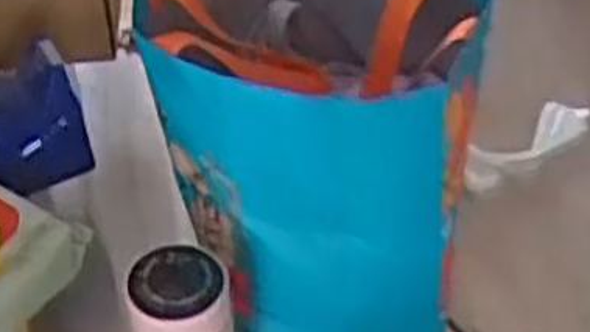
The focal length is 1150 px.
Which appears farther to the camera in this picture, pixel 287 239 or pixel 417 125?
pixel 287 239

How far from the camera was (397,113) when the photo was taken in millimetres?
659

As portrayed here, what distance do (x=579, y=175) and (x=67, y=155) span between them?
0.42m

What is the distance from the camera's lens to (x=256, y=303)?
77.1cm

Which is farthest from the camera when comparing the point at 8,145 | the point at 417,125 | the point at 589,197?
the point at 589,197

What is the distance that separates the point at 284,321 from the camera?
0.78 meters

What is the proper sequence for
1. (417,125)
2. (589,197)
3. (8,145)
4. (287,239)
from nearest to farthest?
(417,125) → (287,239) → (8,145) → (589,197)

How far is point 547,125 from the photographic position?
996 millimetres

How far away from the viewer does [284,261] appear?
2.450ft

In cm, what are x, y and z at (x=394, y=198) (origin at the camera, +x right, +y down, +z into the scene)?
(6.0, 2.0, 70.8)

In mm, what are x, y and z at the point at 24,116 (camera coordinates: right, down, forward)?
(-200, -37, 835)

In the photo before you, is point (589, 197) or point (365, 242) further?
point (589, 197)

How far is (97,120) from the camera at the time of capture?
1.00 meters

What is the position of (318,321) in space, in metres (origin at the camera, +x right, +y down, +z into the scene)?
(0.015, 0.104, 0.781)

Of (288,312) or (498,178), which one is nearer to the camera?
(288,312)

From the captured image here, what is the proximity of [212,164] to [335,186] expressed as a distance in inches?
3.03

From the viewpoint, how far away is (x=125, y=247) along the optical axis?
1029mm

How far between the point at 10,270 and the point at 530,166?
442 millimetres

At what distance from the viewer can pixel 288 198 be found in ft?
2.34

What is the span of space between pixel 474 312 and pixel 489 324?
0.047ft

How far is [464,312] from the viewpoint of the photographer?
0.82 metres

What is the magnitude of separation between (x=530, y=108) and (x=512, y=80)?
0.128ft

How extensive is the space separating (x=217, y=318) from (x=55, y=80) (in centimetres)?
24.6
